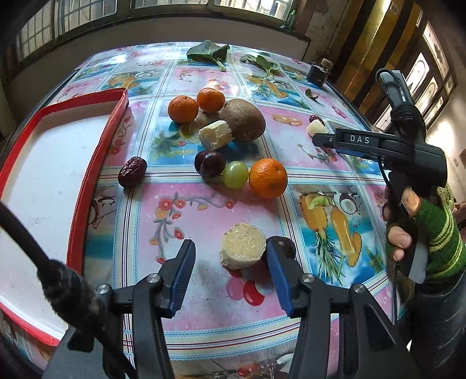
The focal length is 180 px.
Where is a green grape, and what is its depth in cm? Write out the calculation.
Location: (236, 175)
Edge pixels: (230, 189), (241, 161)
Size in pixels = sqrt((241 - 230)^2 + (189 - 161)^2) = 30 px
Real size: about 2.6 cm
Depth = focal length * real size / size in pixels = 180 * 2.6 / 30 = 15.6 cm
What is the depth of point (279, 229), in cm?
15.6
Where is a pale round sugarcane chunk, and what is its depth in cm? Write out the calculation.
Location: (243, 249)
Edge pixels: (242, 222), (242, 268)
Size in pixels = 268 - 222 = 46 px
Real size: about 3.3 cm
Depth = focal length * real size / size in pixels = 180 * 3.3 / 46 = 12.9 cm
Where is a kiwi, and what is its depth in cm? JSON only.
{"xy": [243, 119], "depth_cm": 17.3}
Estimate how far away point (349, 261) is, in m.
0.151
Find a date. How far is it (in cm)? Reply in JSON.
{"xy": [132, 175], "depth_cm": 13.8}
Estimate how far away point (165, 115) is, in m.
0.206
